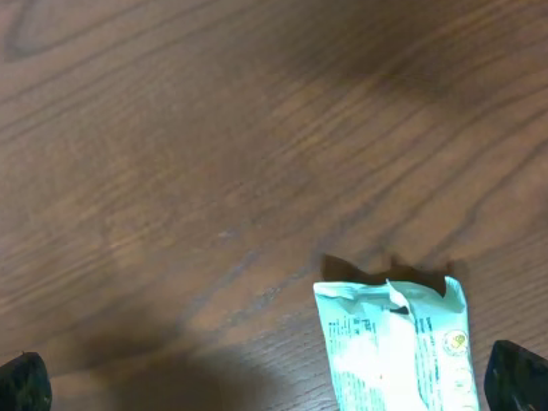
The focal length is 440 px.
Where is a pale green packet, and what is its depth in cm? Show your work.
Location: (397, 330)
Endpoints: (334, 386), (471, 366)
Span in pixels = √((471 − 334)² + (386 − 366)²) = 138 px
Real span ≈ 6.8 cm
Distance from the camera = focal length × real span ÷ span in pixels = 440 × 6.8 ÷ 138 = 21.7 cm
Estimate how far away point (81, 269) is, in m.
0.30
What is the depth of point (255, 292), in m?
0.27
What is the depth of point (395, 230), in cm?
24.5
